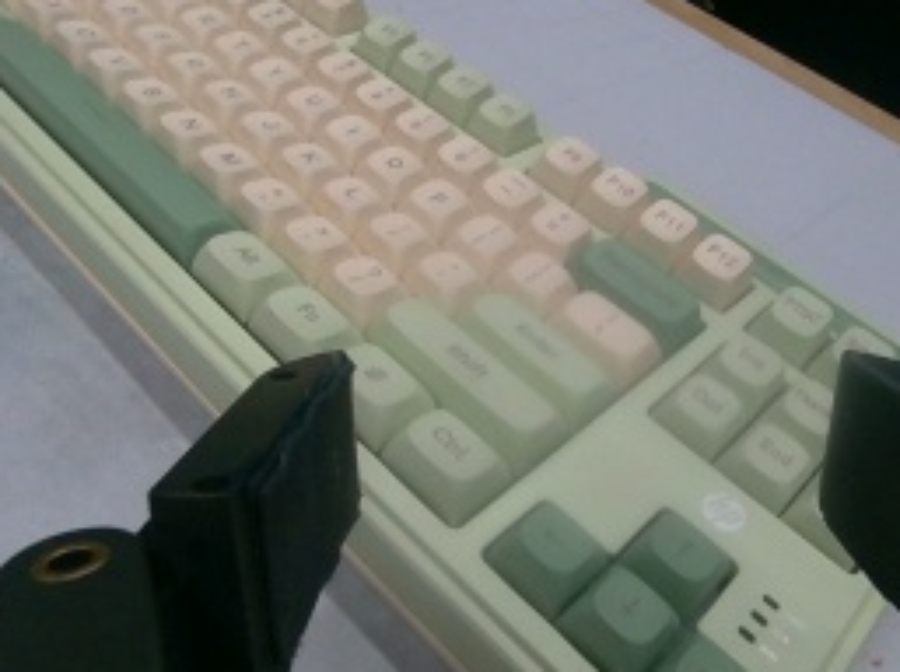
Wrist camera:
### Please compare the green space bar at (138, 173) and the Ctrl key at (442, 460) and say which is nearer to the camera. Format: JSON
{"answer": "Ctrl key"}

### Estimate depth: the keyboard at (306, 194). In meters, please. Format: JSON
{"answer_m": 0.207}

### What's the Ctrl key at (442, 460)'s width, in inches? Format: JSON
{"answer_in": 0.8}

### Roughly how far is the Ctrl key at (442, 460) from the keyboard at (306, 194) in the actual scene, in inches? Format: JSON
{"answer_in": 3.7}

